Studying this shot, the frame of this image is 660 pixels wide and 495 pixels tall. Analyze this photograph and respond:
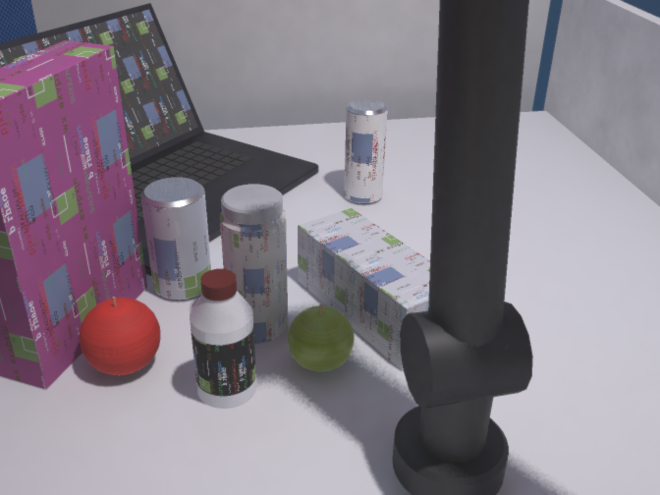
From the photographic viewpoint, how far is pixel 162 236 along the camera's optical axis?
74.7cm

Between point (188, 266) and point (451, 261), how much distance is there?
36.7 centimetres

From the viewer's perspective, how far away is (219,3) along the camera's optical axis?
1184 mm

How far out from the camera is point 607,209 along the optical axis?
98.6 cm

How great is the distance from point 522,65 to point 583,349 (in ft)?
1.269

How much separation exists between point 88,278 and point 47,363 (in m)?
0.090

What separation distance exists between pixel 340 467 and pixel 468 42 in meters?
0.353

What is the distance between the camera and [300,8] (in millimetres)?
1211

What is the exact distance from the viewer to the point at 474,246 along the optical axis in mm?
474

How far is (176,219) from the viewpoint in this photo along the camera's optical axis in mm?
736

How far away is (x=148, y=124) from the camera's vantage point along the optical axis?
109.2 cm

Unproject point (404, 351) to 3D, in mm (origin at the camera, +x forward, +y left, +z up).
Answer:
(552, -56, -78)

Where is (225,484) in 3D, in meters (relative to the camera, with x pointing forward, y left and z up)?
(0.579, 0.084, -0.190)

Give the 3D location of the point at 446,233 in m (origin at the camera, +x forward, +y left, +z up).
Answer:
(0.479, -0.076, 0.009)

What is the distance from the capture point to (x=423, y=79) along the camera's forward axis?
1.314 m

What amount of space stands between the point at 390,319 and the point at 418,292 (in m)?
0.038

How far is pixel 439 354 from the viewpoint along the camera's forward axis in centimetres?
49.8

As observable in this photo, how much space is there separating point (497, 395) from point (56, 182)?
0.408m
